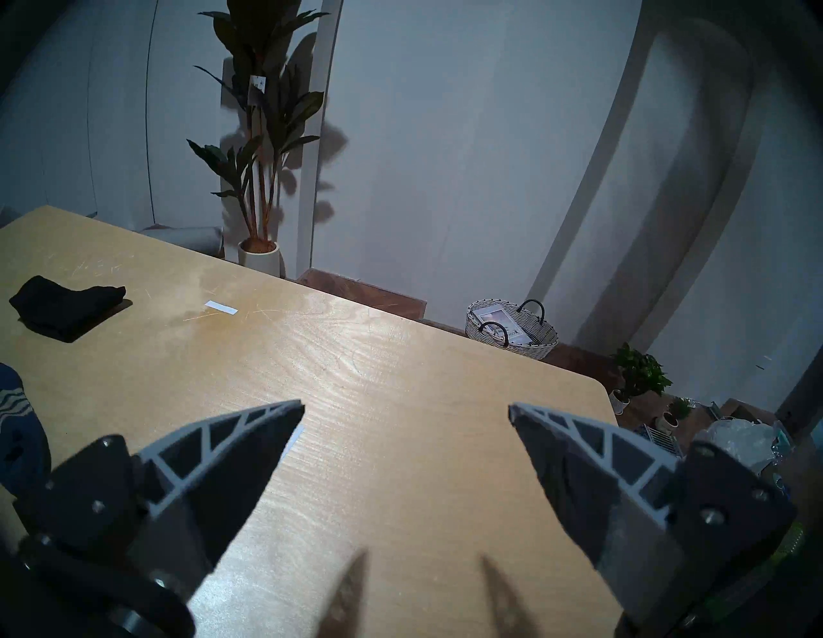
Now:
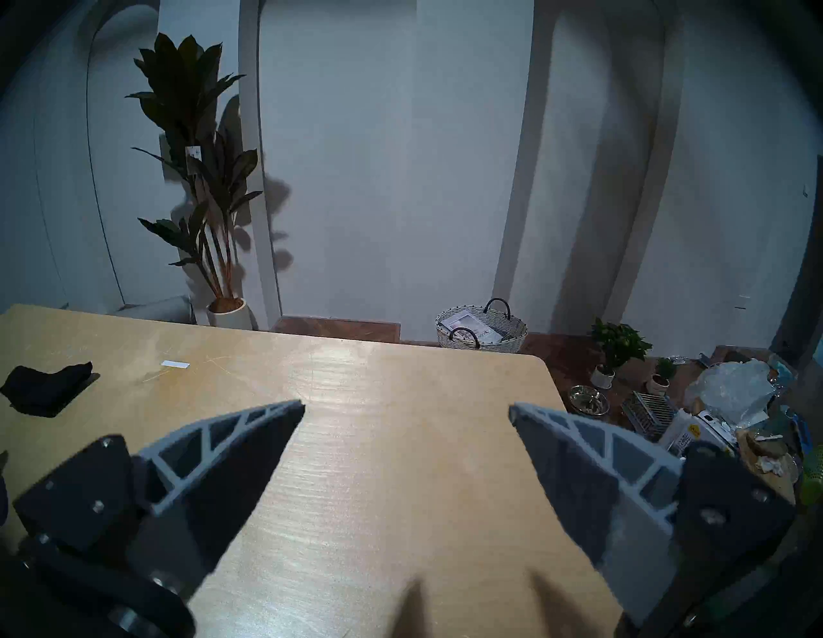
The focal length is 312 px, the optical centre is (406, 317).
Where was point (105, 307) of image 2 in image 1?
[133, 224]
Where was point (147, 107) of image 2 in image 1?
[219, 28]
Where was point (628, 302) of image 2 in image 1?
[659, 334]
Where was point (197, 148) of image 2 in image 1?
[262, 79]
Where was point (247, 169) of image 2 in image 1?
[308, 111]
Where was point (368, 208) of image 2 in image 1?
[423, 178]
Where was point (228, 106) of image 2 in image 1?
[302, 42]
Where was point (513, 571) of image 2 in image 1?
[565, 604]
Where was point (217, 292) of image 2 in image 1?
[252, 231]
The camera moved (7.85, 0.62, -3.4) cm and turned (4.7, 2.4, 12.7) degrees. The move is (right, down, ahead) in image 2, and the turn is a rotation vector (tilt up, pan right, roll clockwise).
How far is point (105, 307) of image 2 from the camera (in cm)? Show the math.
In image 1: (133, 224)
Lens distortion: too large to triangulate
Depth ≈ 192.0 cm
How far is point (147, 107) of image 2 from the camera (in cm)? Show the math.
In image 1: (219, 28)
Lens distortion: too large to triangulate
Depth ≈ 104.4 cm
